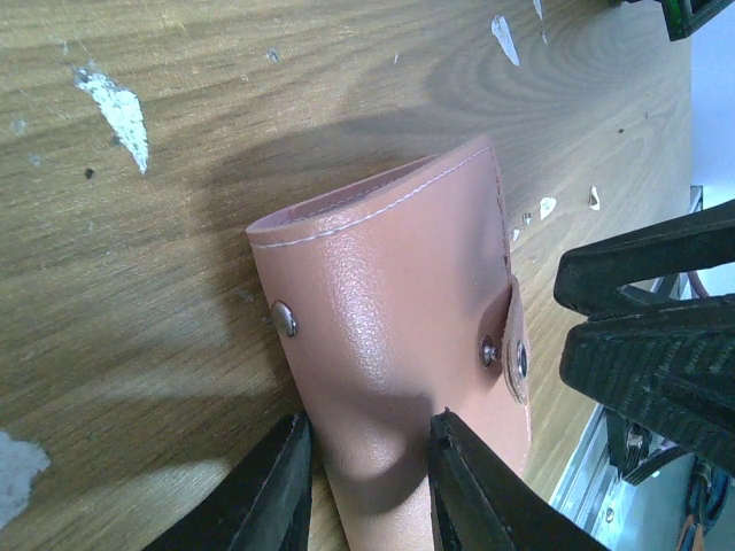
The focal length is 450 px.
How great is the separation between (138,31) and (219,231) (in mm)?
33

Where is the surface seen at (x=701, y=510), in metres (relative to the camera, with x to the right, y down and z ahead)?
(0.445, 0.305, 0.592)

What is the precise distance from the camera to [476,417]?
0.114m

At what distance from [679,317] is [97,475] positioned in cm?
10.1

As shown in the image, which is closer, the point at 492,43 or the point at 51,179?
the point at 51,179

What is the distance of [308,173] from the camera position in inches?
3.77

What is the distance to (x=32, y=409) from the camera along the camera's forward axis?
62mm

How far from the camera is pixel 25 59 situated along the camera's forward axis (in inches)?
2.33

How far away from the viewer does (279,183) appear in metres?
0.091

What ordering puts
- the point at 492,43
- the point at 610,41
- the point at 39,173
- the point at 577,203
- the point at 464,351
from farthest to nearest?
1. the point at 610,41
2. the point at 577,203
3. the point at 492,43
4. the point at 464,351
5. the point at 39,173

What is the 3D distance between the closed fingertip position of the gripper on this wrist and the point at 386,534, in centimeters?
2.1

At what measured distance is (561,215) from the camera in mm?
206

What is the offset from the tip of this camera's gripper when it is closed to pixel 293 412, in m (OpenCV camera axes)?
(-0.016, -0.006, 0.002)

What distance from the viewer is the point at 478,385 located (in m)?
0.113

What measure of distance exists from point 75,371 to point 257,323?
0.032 meters

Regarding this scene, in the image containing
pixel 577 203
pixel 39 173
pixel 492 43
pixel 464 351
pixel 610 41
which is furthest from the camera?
pixel 610 41

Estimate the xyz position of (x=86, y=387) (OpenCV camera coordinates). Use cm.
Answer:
(-4.2, 1.6, 6.7)

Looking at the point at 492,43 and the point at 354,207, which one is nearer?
the point at 354,207

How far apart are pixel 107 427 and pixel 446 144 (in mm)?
110

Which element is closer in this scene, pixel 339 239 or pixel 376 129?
pixel 339 239

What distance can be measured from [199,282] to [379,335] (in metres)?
0.033

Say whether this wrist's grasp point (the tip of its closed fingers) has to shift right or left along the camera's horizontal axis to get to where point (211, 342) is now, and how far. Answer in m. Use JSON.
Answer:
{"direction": "left", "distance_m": 0.029}

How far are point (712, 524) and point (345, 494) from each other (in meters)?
0.789

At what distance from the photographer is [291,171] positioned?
0.303 ft

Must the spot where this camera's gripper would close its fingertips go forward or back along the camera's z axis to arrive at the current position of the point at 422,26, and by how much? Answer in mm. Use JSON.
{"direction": "forward", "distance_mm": 26}

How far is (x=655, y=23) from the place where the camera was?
0.319 m

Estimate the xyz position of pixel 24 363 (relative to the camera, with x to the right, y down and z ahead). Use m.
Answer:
(-0.047, 0.011, 0.061)
